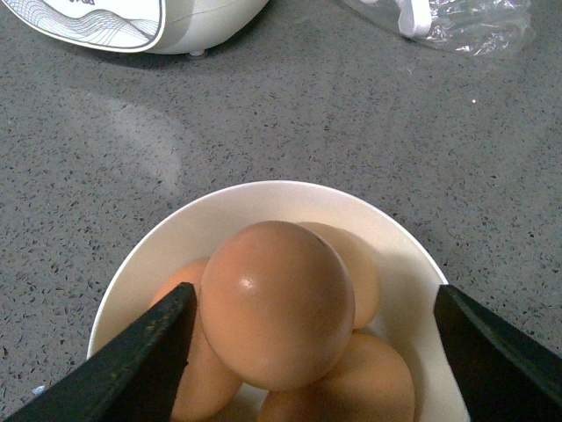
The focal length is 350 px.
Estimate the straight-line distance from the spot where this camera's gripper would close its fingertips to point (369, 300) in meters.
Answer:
0.034

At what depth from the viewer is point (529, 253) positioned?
0.182 meters

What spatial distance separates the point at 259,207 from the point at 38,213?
138 millimetres

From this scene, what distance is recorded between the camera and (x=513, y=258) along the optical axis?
180 millimetres

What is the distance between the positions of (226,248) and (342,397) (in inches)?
2.19

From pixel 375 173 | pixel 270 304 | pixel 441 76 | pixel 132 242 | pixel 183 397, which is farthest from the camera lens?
pixel 441 76

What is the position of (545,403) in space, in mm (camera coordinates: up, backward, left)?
(-35, -64, -49)

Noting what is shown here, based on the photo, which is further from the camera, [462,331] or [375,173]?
[375,173]

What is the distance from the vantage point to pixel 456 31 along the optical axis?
0.295m

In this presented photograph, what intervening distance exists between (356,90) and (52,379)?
25.8cm

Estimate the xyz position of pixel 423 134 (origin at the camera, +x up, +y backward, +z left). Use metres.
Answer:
(0.055, -0.239, -0.097)

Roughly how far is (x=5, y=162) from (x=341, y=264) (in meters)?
0.237

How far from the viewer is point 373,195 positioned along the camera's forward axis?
205 mm

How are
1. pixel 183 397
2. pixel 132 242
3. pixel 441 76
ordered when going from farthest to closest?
pixel 441 76
pixel 132 242
pixel 183 397

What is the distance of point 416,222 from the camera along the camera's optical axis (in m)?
0.194

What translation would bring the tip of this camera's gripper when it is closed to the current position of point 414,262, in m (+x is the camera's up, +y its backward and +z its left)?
(0.005, -0.026, -0.040)

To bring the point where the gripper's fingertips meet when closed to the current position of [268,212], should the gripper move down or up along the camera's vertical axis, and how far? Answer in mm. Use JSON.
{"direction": "up", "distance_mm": 24}

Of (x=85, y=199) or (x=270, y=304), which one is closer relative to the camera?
(x=270, y=304)

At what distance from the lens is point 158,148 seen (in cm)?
22.9

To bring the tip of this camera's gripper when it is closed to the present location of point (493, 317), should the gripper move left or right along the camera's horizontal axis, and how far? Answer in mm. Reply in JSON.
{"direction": "right", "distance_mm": 43}

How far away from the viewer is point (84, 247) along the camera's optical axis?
0.600 ft

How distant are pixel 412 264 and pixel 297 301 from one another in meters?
0.066

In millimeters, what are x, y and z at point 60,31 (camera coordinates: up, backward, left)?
(138, -260, 167)

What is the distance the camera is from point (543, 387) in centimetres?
6.4

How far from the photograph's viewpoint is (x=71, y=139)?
23.4 cm

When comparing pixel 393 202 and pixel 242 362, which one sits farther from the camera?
pixel 393 202
